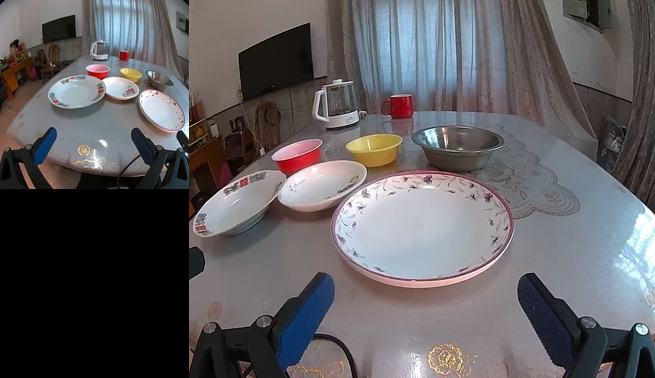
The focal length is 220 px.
what depth is the vine-rimmed plate at (x=422, y=223) at
(in cm) Tell me briefly.
Its depth is about 27.7 cm.
So how far is the steel bowl at (x=458, y=152) from the table at (x=594, y=245) (cm)? Tell me briefly.
Around 25.3 cm, point to point.
depth from camera for pixel (x=443, y=25)
(in cm) Tell me briefly.
It's 154.3 cm away.
Between the steel bowl at (x=458, y=152) and the table at (x=594, y=245), which is at greater depth? Tell me briefly.
the steel bowl
does pixel (x=580, y=55) exceed 300 cm in distance from the camera
(Y/N)
N
Looking at this photo, would you say pixel (x=292, y=123) is nearer to the camera than pixel (x=401, y=253)? (Y/N)
N
Let me know the depth of pixel (x=447, y=103). (in cm) Tell me briefly.
Estimated at 190.6 cm.
